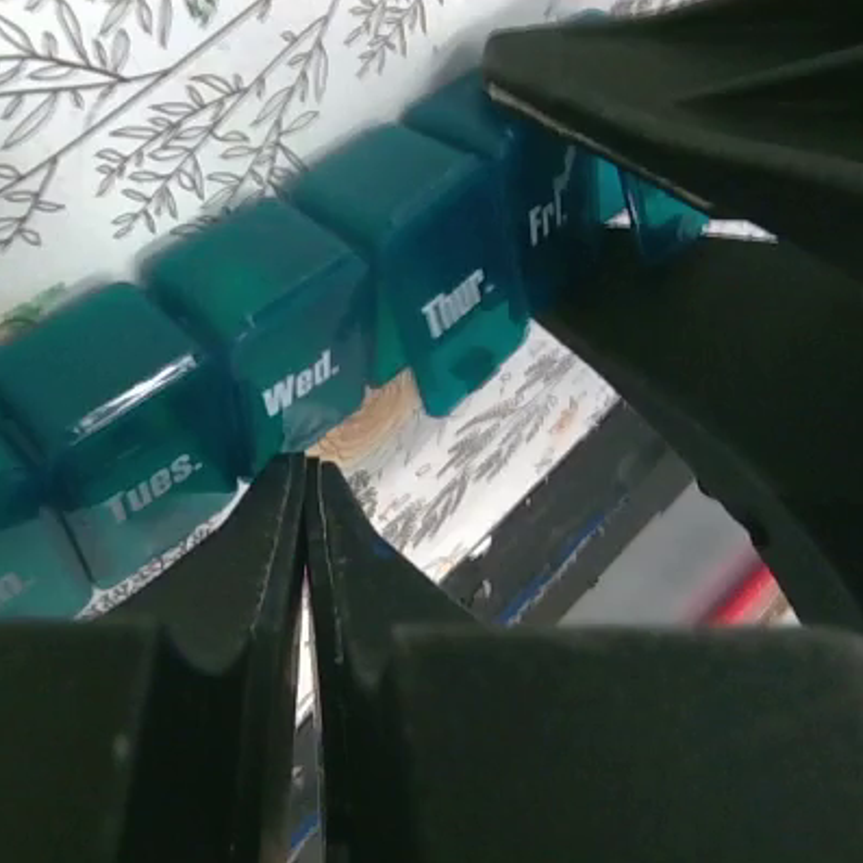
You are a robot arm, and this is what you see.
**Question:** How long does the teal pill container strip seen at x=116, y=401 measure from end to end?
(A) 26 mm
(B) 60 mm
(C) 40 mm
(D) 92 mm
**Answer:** C

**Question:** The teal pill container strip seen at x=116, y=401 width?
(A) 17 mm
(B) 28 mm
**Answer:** B

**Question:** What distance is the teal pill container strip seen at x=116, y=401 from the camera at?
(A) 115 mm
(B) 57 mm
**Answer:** A

